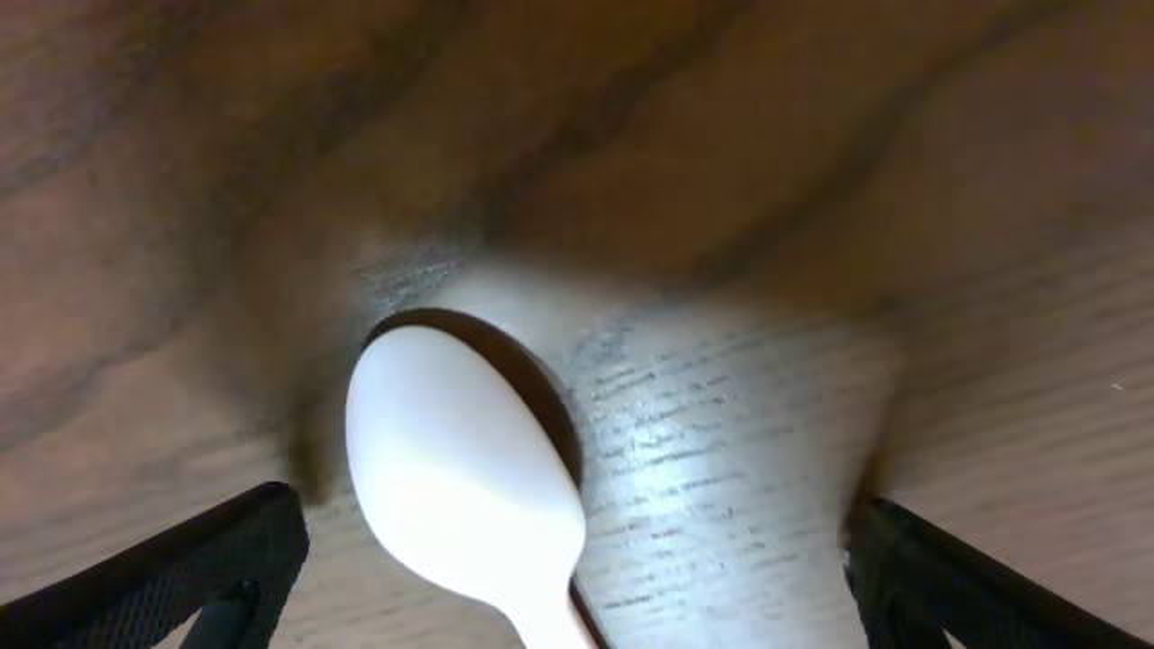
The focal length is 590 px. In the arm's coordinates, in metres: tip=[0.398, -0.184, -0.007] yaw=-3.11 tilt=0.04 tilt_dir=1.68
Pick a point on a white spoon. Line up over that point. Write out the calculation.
White spoon: pixel (466, 473)
Going straight down, the gripper lands at: (570, 536)
Gap right in the image ~ -0.016 m
Gap up in the image ~ 0.014 m
Image right, in the arm's axes = (cos(yaw), sin(yaw)) = (cos(-3.11), sin(-3.11)) = (-1.000, -0.032)
Image up, in the arm's axes = (-sin(yaw), cos(yaw)) = (0.032, -1.000)
Move = gap right * image right + gap up * image up = -0.016 * (-1.000, -0.032) + 0.014 * (0.032, -1.000) = (0.016, -0.013) m
New position = tip + move = (0.398, -0.184) + (0.016, -0.013) = (0.414, -0.197) m
Length of the move = sqrt(0.016**2 + (-0.013)**2) = 0.021 m
Lined up already (within 0.02 m)? 0.021 >= 0.02, so no
